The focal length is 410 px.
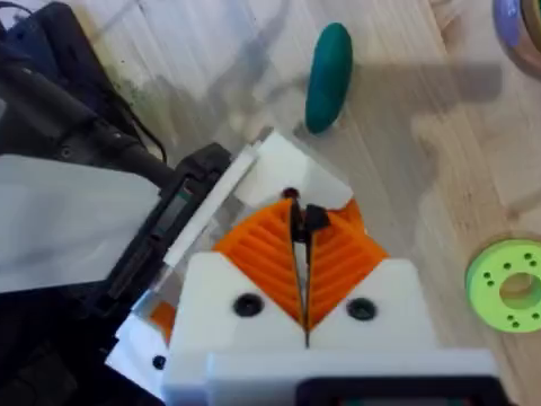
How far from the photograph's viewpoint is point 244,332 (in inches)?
4.75

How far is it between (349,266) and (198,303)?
0.182 ft

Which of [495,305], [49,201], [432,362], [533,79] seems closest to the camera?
[432,362]

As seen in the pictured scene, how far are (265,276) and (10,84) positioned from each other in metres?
0.169

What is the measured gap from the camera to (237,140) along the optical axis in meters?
0.391

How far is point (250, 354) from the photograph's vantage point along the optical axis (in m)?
0.106

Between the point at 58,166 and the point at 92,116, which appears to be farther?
the point at 92,116

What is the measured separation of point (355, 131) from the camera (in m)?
0.367

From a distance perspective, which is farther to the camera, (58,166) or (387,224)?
(387,224)

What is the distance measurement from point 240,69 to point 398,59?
0.139 meters

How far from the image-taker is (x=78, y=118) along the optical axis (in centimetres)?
22.0

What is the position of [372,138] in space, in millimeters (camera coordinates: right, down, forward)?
(92, -59, 366)

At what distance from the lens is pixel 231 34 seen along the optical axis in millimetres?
365

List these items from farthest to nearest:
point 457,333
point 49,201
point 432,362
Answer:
point 457,333 > point 49,201 > point 432,362

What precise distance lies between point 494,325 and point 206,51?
1.202ft

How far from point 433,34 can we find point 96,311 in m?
0.320

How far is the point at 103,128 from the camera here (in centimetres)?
22.6

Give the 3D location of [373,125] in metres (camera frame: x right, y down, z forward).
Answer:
(0.092, -0.069, 0.363)

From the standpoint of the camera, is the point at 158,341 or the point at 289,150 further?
the point at 158,341

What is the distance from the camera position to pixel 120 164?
0.215m

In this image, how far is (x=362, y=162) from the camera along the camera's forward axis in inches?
14.73

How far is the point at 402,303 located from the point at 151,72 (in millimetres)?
338

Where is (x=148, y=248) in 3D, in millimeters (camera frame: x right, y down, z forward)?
(-61, 23, 213)
